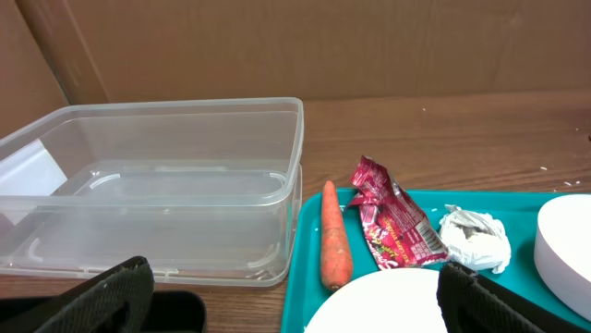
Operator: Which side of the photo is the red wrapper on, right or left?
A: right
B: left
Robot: A: right
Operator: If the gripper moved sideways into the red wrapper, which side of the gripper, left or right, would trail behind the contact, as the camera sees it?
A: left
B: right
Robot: A: left
